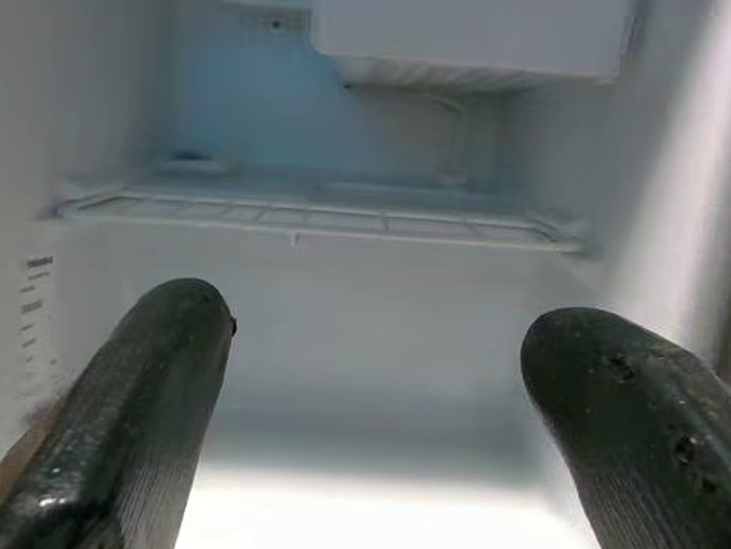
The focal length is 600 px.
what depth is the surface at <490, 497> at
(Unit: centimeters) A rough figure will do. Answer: In this image, the depth of the surface at <490, 497> is roughly 42 cm.
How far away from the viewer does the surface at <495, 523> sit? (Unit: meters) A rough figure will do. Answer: The surface at <495, 523> sits 0.40 m from the camera.
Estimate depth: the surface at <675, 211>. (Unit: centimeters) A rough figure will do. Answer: The distance between the lens and the surface at <675, 211> is 29 cm.
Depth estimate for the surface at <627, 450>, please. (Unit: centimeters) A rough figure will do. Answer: Along the camera's viewing axis, the surface at <627, 450> is 7 cm out.
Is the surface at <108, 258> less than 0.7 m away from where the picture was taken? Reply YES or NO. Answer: YES
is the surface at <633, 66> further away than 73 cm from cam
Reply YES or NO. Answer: NO
